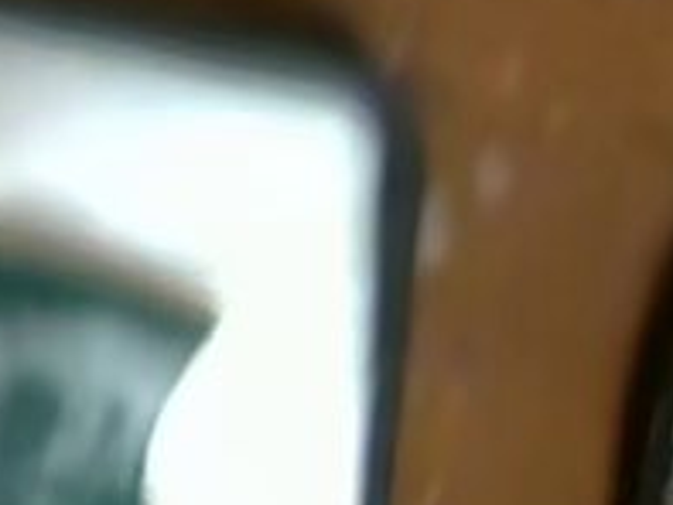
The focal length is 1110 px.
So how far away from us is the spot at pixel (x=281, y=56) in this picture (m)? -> roughly 0.298 m
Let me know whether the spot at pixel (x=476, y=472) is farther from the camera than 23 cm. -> yes
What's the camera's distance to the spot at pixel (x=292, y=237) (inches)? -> roughly 11.7 in
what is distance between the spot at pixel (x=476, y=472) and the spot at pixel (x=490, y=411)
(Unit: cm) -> roughly 1.8 cm
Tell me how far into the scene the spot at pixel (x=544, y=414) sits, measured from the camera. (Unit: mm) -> roughly 350 mm
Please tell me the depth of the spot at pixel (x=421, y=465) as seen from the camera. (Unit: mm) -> roughly 335 mm
